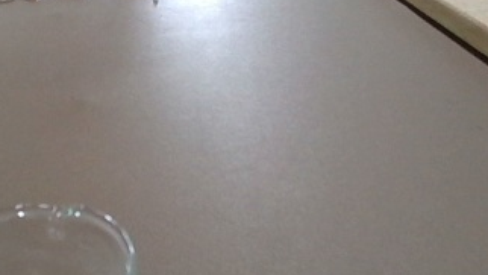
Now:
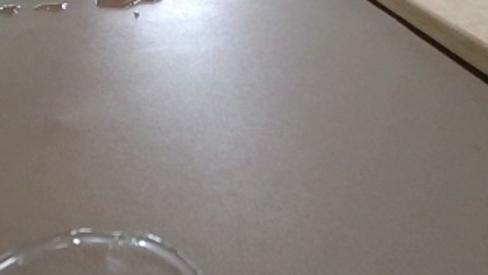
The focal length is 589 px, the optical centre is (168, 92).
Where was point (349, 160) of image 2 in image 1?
[359, 138]
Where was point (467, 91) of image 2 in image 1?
[473, 76]
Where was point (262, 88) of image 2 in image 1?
[277, 72]
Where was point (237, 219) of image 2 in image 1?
[253, 190]
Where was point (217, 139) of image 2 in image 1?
[234, 118]
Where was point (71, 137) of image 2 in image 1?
[97, 116]
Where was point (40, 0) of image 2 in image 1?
out of view
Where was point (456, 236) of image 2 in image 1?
[458, 206]
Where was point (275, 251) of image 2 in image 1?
[289, 218]
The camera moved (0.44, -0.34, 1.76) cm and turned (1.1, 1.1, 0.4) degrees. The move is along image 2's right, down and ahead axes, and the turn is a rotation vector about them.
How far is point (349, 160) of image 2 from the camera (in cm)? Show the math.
In image 1: (359, 138)
Lens distortion: small
With the camera's turn undone = (359, 138) rotated by (-1.1, -1.1, -0.4) degrees = (347, 148)
Shift in y = 148 - 160 = -12 px
Pixels from centre = 148 - 92 = 56 px
Depth = (focal length * move down - pixels from centre * move ahead) / shift = (589 * (-0.34) - 56 * 1.76) / (-12) = (-200.26 - 98.56) / (-12) = -298.82 / (-12) = 24.9 cm
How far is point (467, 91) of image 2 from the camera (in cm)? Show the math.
In image 1: (473, 76)
Lens distortion: small
With the camera's turn undone = (473, 76) rotated by (-1.1, -1.1, -0.4) degrees = (459, 85)
Shift in x = 459 - 467 = -8 px, too small to triangulate
Depth by eye ~ 30.3 cm
